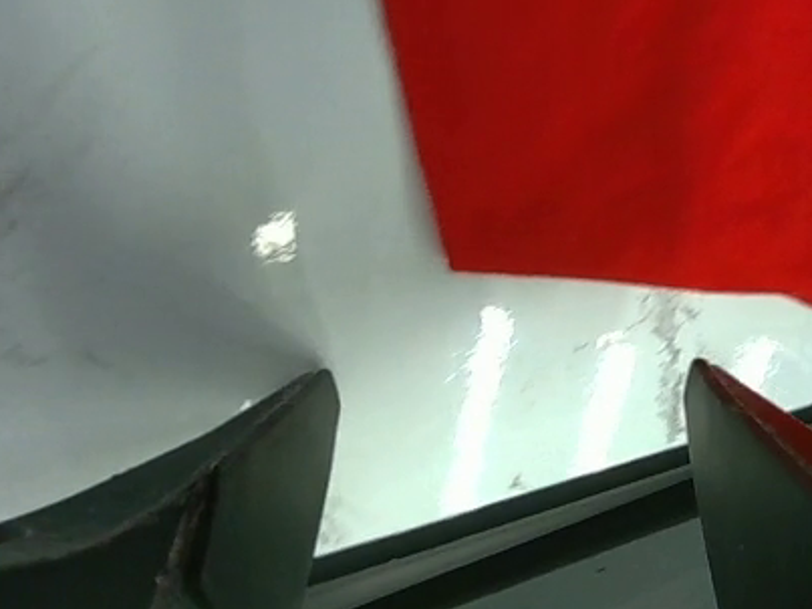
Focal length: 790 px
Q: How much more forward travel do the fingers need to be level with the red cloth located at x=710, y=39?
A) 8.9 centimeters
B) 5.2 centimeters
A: B)
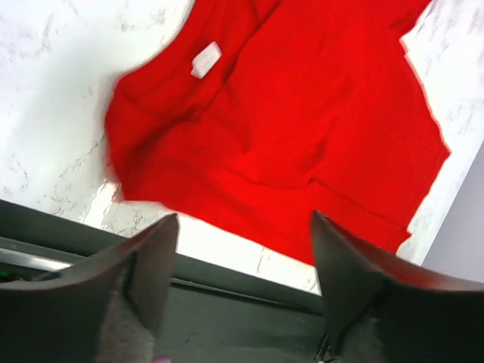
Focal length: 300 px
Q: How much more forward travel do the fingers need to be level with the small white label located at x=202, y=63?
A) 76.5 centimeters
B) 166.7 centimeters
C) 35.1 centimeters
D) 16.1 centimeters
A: D)
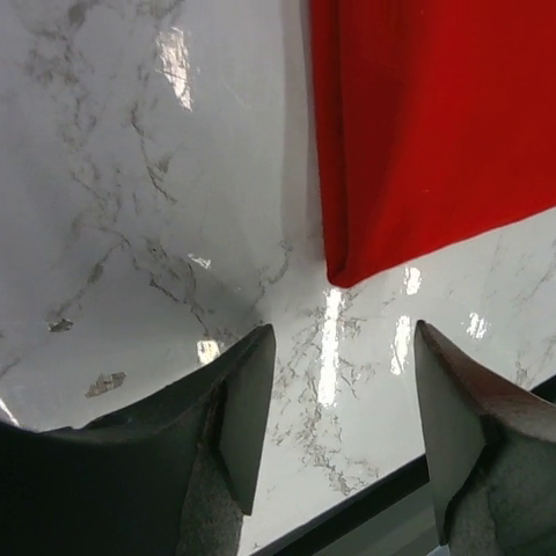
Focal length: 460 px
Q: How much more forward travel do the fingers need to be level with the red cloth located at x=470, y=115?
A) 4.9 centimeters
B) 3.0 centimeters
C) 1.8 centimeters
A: A)
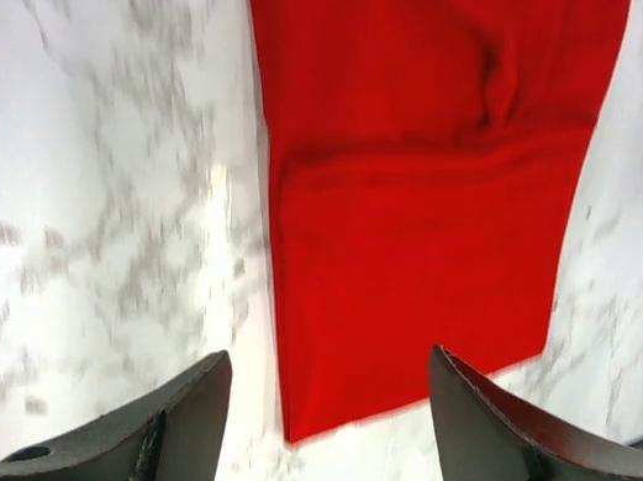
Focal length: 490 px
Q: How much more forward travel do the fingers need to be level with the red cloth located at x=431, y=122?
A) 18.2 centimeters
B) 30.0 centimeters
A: A)
